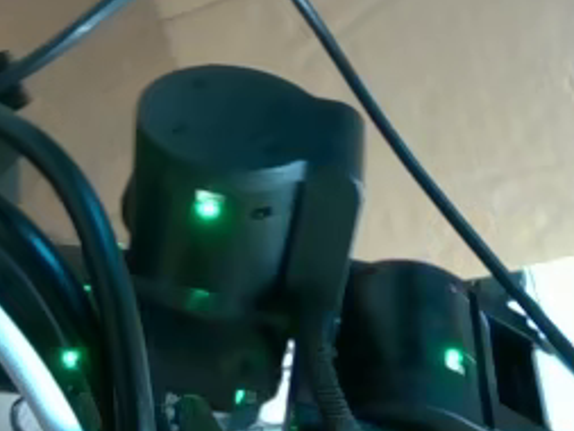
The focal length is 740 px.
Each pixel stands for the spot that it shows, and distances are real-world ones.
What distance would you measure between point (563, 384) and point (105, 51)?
1.922 ft

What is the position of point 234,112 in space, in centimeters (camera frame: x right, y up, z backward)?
(-1.6, 3.0, -21.4)

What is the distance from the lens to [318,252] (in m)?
0.217

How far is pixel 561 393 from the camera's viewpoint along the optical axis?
0.288 m

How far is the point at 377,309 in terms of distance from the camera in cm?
26.4

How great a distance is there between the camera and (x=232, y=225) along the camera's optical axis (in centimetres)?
20.3

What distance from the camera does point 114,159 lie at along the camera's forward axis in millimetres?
717

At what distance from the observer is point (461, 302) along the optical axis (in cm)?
28.5

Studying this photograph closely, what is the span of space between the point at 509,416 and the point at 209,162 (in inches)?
5.23

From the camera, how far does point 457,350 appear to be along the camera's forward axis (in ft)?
0.862

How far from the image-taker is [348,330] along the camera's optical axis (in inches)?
10.25

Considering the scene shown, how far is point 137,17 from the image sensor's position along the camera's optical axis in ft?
2.753

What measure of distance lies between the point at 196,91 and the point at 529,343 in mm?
159

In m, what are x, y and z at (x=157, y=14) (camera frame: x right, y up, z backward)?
(-0.161, 0.251, -0.898)

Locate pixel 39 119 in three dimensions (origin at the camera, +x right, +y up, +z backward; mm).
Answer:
(-211, 82, -602)

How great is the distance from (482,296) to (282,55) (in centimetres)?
63.7

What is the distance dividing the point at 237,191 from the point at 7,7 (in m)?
0.486

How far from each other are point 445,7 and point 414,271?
0.619 metres
